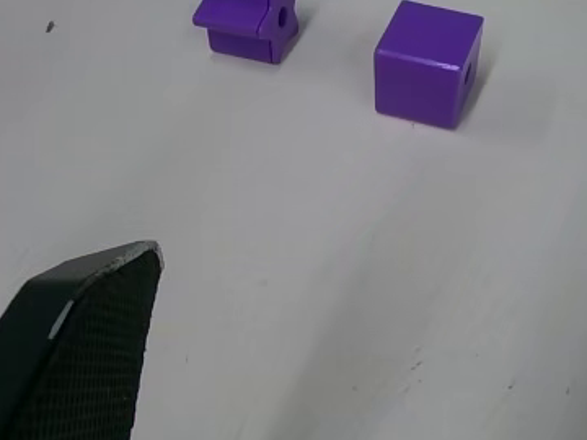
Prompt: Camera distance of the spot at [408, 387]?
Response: Close to 16.8 cm.

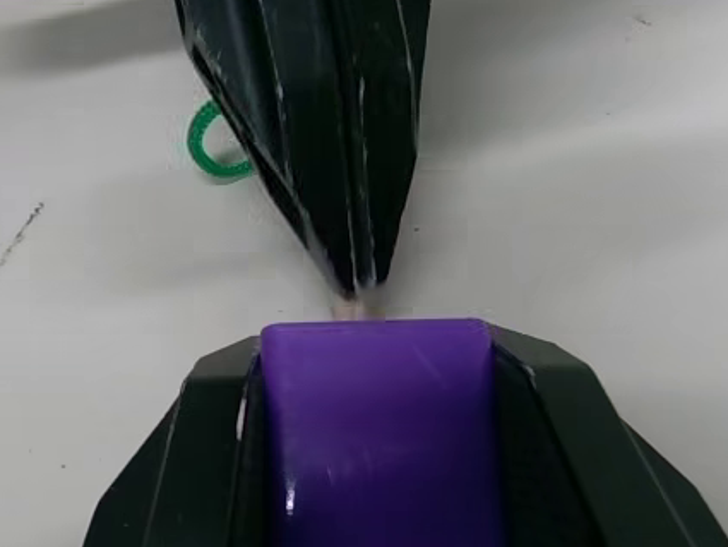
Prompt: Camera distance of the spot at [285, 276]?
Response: Close to 11.6 cm.

